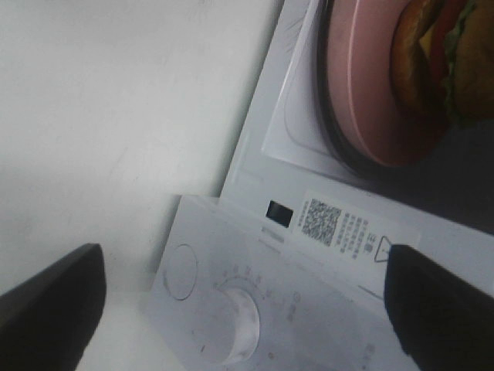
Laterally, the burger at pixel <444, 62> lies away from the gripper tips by 151 mm right.
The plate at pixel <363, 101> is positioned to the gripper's right.
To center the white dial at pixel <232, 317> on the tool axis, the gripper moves 6 mm left and 68 mm down.
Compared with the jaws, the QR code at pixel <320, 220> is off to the right.
